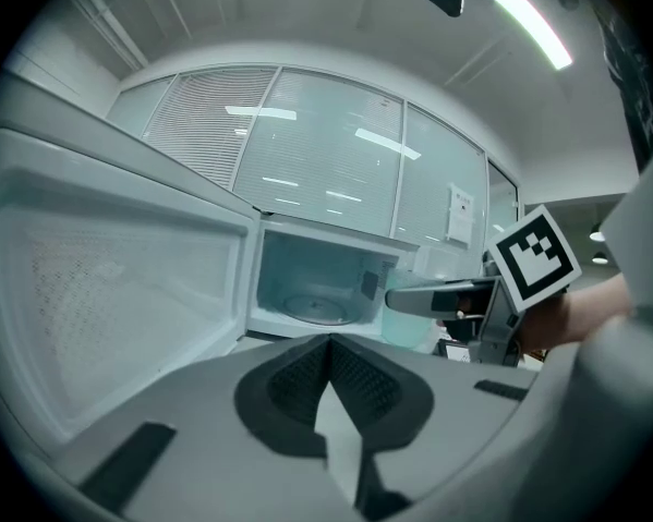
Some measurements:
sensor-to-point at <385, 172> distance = 1008 mm
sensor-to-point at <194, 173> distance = 111 mm
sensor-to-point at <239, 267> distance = 244 mm
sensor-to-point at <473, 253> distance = 1215 mm
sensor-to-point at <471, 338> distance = 124 mm
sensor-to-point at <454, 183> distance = 1112 mm
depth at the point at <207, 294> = 183 mm
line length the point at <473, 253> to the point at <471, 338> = 1633 mm
